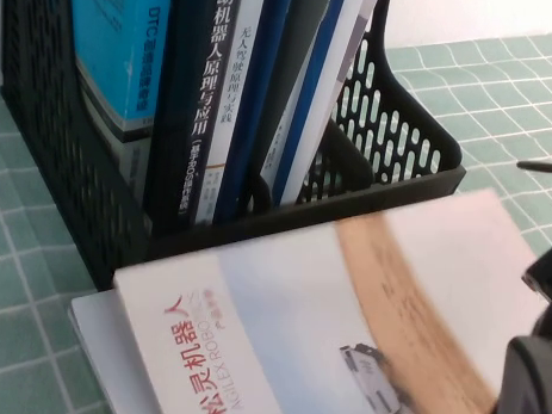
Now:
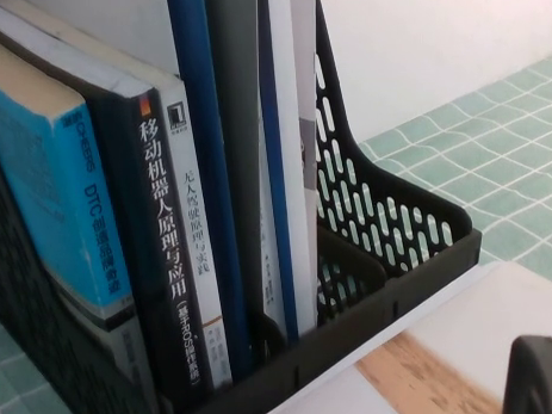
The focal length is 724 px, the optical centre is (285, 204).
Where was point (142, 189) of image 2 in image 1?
[200, 27]
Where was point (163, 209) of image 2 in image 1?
[214, 53]
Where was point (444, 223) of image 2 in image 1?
[436, 151]
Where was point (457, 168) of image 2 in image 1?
[457, 105]
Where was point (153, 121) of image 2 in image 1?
out of view
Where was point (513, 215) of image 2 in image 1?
[491, 165]
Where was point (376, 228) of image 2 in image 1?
[372, 134]
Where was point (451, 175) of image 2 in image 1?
[450, 110]
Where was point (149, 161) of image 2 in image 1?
[219, 5]
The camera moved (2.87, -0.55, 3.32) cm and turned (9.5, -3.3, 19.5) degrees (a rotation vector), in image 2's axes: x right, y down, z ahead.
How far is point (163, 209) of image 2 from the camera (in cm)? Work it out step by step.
Match in image 1: (214, 53)
Lens distortion: small
Corrected for the turn = (214, 53) rotated by (-9.5, 3.3, -19.5) degrees = (231, 198)
Parallax in x = 231 - 163 = 68 px
Pixels from centre = 231 - 285 = -54 px
Depth = (focal length * move right - pixels from centre * move ahead) / parallax = (724 * 2.87 - (-54) * 3.32) / 68 = (2077.88 - (-179.28)) / 68 = 2257.16 / 68 = 33.2 cm
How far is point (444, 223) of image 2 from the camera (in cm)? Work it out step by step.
Match in image 1: (436, 151)
Lens distortion: small
Corrected for the turn = (436, 151) rotated by (-9.5, 3.3, -19.5) degrees = (472, 214)
Parallax in x = 472 - 444 = 28 px
Pixels from centre = 472 - 285 = 187 px
Depth = (focal length * move right - pixels from centre * move ahead) / parallax = (724 * 2.87 - 187 * 3.32) / 28 = (2077.88 - 620.84) / 28 = 1457.04 / 28 = 52.0 cm
